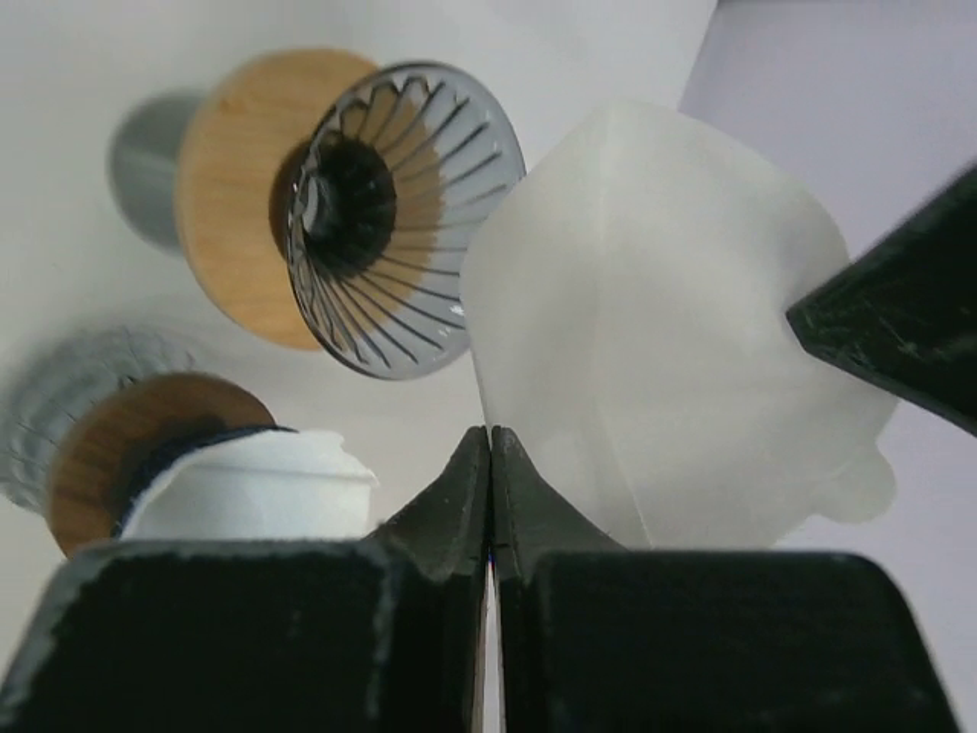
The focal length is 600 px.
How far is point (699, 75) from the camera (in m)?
0.724
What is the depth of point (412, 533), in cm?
8.2
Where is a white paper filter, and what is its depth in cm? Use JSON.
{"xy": [272, 484], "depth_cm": 26.4}
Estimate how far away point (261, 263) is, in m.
0.225
